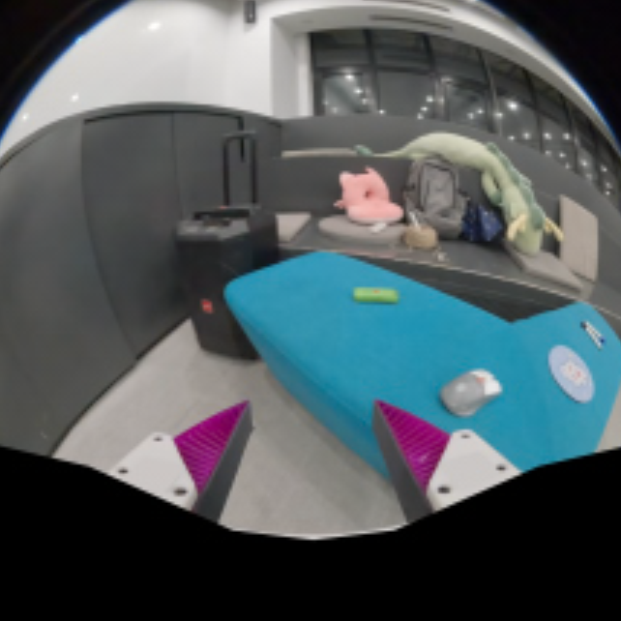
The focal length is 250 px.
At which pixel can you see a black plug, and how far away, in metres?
Black plug not found
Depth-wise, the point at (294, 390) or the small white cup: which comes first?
Not in this picture
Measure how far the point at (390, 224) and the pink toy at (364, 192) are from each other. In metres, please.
Approx. 0.23 m
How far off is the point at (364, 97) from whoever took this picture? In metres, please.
Approx. 2.05 m
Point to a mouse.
(471, 390)
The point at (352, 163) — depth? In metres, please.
Approx. 1.26 m
